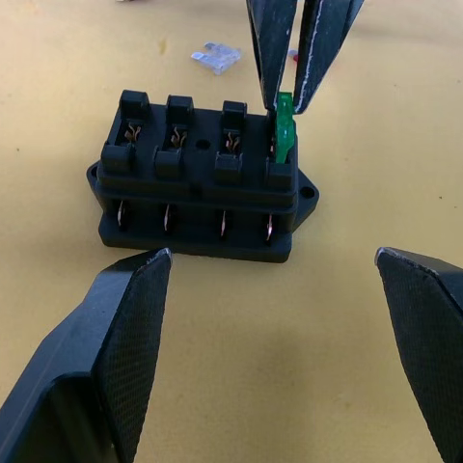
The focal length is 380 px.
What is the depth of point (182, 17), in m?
0.212
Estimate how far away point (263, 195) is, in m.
0.124
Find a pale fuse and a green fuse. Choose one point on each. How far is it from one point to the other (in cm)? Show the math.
Pale fuse: at (218, 58), depth ≈ 19.6 cm
Green fuse: at (284, 126), depth ≈ 12.1 cm
Gap in the image plane ≈ 6.1 cm
Depth gap = 19.6 - 12.1 = 7.5 cm
Straight-line distance = sqrt(gap in the image plane^2 + depth gap^2) = sqrt(6.1^2 + 7.5^2) = 9.7 cm
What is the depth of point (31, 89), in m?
0.177
